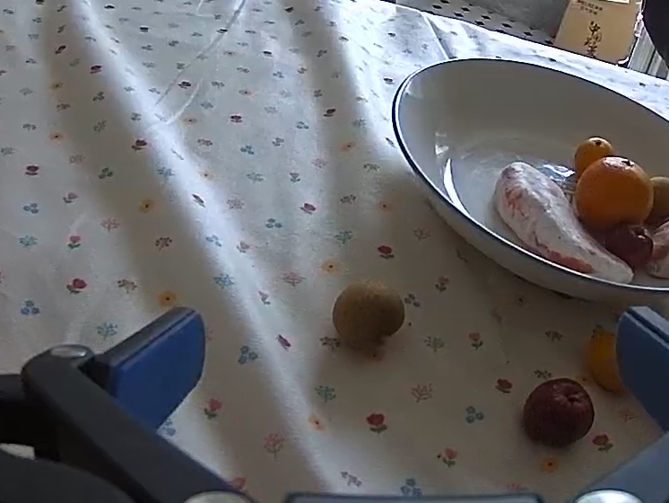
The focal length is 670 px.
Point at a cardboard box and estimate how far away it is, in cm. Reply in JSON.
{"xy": [602, 12], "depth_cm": 244.8}
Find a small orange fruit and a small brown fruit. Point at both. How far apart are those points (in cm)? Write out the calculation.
Small orange fruit: at (612, 190), depth ≈ 32.9 cm
Small brown fruit: at (368, 312), depth ≈ 24.3 cm
Difference in the image plane ≈ 12.4 cm
Depth difference = 32.9 - 24.3 = 8.6 cm
Straight-line distance = √(difference in the image plane² + depth difference²) = √(12.4² + 8.6²) = 15.1 cm
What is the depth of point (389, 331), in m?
0.247
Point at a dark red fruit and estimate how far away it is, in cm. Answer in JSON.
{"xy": [557, 413], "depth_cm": 22.5}
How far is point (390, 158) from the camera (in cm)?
35.2
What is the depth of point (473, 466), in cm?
21.6
